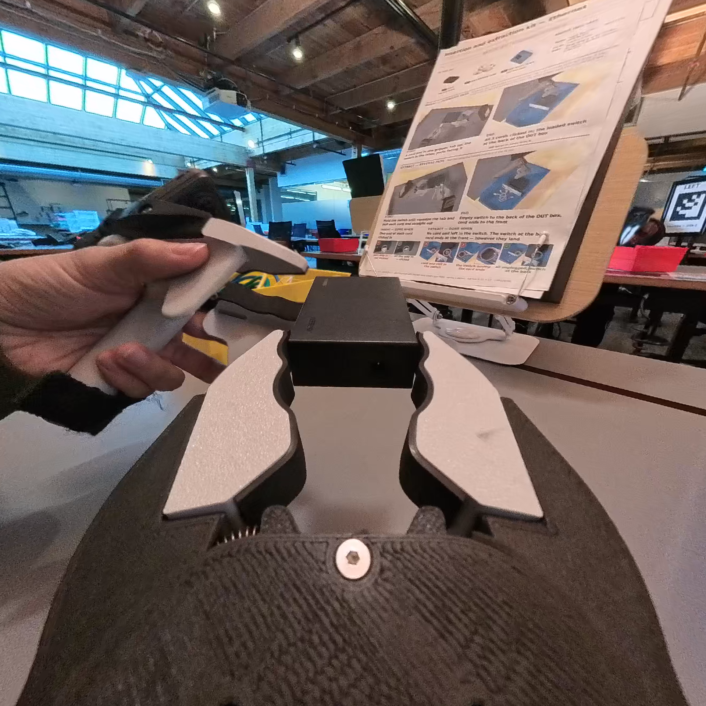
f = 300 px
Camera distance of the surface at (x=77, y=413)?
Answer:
~16 centimetres
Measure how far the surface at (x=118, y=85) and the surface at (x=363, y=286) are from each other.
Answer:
~755 centimetres
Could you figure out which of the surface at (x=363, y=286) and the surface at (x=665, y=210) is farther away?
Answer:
the surface at (x=665, y=210)
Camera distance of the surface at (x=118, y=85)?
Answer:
~491 centimetres
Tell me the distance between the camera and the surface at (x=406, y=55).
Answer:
~450 centimetres
